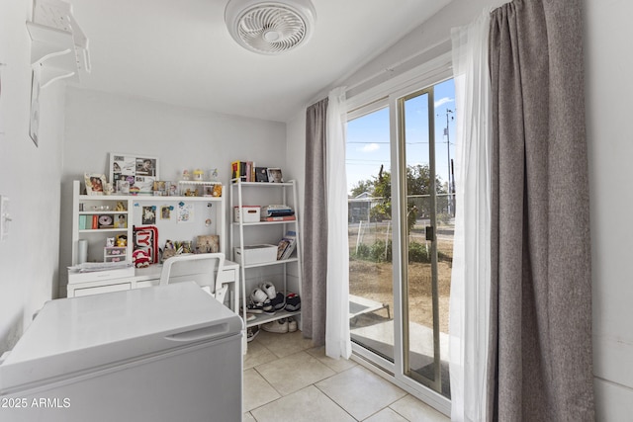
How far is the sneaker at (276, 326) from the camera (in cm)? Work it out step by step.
Edges: (261, 329), (288, 323)
True size across the view ≈ 28.6 cm
Apparent size = √((288 - 261)² + (329 - 323)²) = 28 px
Focal length ≈ 300 px
Distance from the camera = focal length · true size / apparent size = 300 · 28.6 / 28 = 306.4 cm
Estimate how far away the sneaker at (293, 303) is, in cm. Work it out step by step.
Edges: (292, 292), (292, 312)
True size across the view ≈ 20.3 cm
Apparent size = 312 - 292 = 20 px
Distance from the camera = focal length · true size / apparent size = 300 · 20.3 / 20 = 304.5 cm
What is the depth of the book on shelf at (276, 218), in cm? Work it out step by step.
Edges: (261, 220), (295, 217)
True size across the view ≈ 36.4 cm
Apparent size = √((295 - 261)² + (220 - 217)²) = 34 px
Distance from the camera = focal length · true size / apparent size = 300 · 36.4 / 34 = 321.2 cm
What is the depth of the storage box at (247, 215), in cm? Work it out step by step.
Edges: (233, 214), (260, 214)
True size across the view ≈ 27.6 cm
Apparent size = 260 - 233 = 27 px
Distance from the camera = focal length · true size / apparent size = 300 · 27.6 / 27 = 306.7 cm
